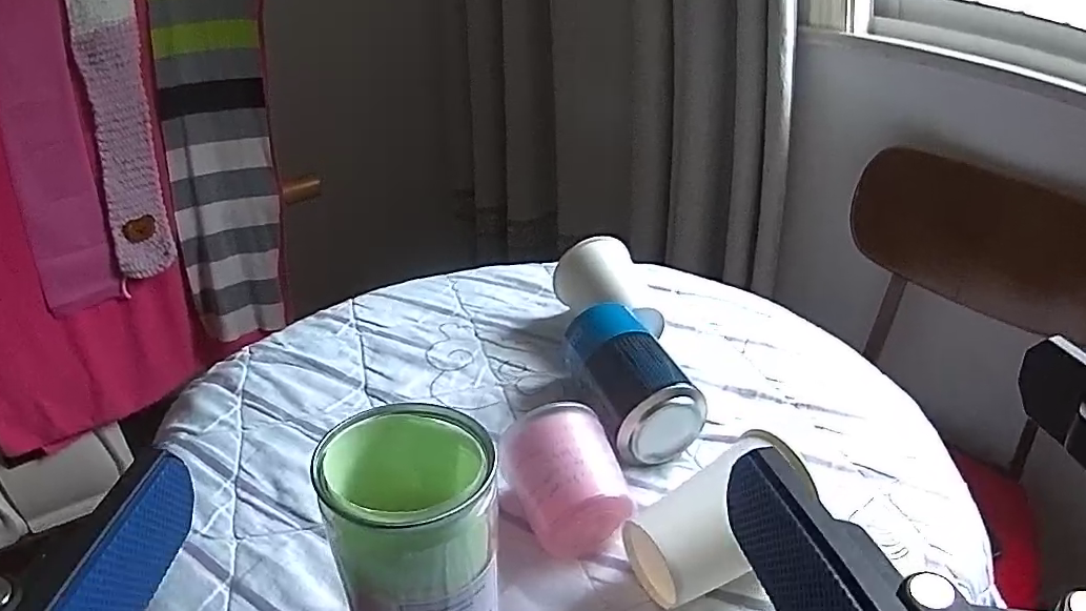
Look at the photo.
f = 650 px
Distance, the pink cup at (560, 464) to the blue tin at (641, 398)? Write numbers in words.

seventy-four millimetres

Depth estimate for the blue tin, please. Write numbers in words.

three hundred sixty-seven millimetres

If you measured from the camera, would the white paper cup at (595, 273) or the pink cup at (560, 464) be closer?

the pink cup

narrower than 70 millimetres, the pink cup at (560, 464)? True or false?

true

